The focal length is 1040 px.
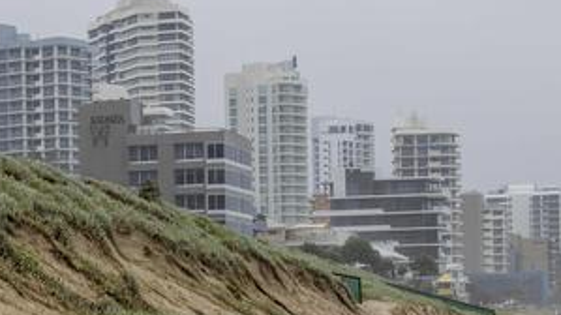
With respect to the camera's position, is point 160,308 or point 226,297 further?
point 226,297

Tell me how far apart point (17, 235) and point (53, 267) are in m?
0.84

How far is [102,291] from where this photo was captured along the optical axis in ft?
54.6

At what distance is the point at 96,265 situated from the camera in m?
17.7

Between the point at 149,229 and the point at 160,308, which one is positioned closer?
the point at 160,308

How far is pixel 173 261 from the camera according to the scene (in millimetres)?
21469

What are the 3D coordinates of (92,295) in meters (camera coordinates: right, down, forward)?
(-2.98, 2.19, 16.29)

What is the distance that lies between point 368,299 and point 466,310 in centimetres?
1486

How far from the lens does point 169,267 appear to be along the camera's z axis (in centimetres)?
2107

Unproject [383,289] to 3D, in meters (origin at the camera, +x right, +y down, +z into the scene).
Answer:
(3.89, 5.00, 39.40)

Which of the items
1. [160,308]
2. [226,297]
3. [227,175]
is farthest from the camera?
[227,175]

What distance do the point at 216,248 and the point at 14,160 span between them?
17.5 feet

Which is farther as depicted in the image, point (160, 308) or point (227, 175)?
point (227, 175)

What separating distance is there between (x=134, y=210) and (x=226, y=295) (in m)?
3.03

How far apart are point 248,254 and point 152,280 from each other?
24.2 feet

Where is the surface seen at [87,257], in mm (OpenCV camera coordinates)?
(-3332, 1726, 17730)

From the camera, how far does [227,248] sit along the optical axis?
25783 millimetres

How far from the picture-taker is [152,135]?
79014 millimetres

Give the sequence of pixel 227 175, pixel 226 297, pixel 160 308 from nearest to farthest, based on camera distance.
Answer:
pixel 160 308, pixel 226 297, pixel 227 175

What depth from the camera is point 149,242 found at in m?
21.3

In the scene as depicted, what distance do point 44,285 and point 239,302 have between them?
23.8ft

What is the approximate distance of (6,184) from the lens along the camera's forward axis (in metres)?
18.6

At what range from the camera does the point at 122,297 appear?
1711 centimetres
